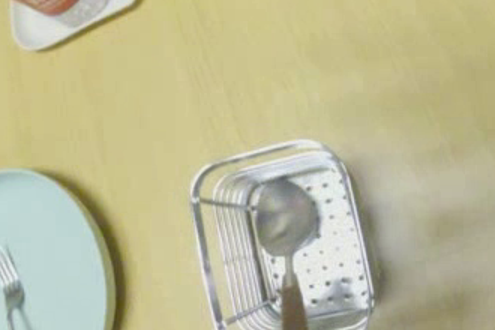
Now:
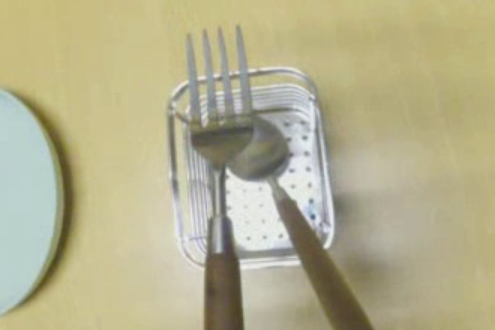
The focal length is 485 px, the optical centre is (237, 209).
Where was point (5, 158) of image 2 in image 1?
[55, 235]
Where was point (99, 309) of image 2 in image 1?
out of view
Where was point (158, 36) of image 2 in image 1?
[185, 100]
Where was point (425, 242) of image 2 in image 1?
[483, 287]
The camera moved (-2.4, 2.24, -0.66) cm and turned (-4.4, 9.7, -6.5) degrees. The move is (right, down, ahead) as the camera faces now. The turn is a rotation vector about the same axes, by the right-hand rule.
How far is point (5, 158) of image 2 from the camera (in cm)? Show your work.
Match in image 1: (55, 235)
Lens distortion: too large to triangulate
Depth ≈ 34.3 cm
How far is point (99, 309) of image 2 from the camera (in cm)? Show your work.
Match in image 1: out of view, so can't triangulate
Depth ≈ 32.8 cm
